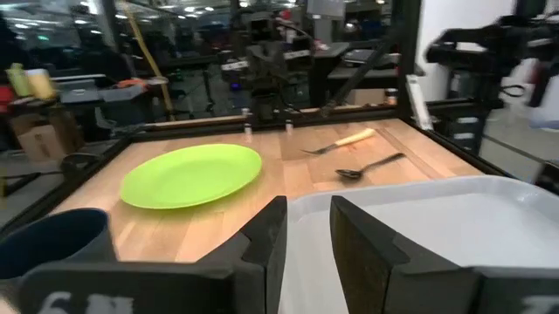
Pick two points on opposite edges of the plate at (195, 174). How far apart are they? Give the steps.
Actual span ≈ 24.5 cm
Edge pixels: (120, 192), (260, 161)
Span in pixels = √((260 - 120)² + (192 - 161)²) = 143 px
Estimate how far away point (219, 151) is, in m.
0.624
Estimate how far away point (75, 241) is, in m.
0.250
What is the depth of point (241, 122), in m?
0.809
